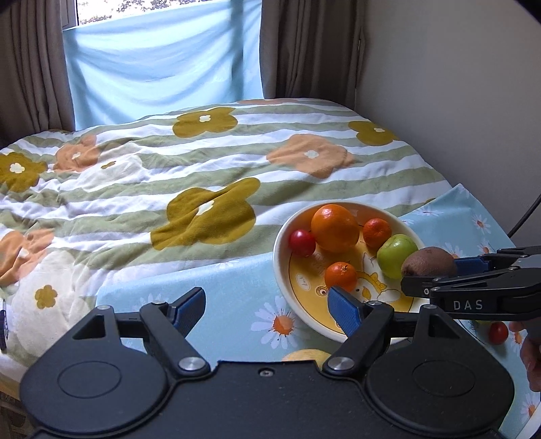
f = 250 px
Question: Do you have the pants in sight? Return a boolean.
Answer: false

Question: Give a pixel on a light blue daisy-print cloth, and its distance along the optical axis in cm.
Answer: column 230, row 287, 28.0 cm

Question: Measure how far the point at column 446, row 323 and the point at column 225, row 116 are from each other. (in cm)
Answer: Around 103.9 cm, point to point.

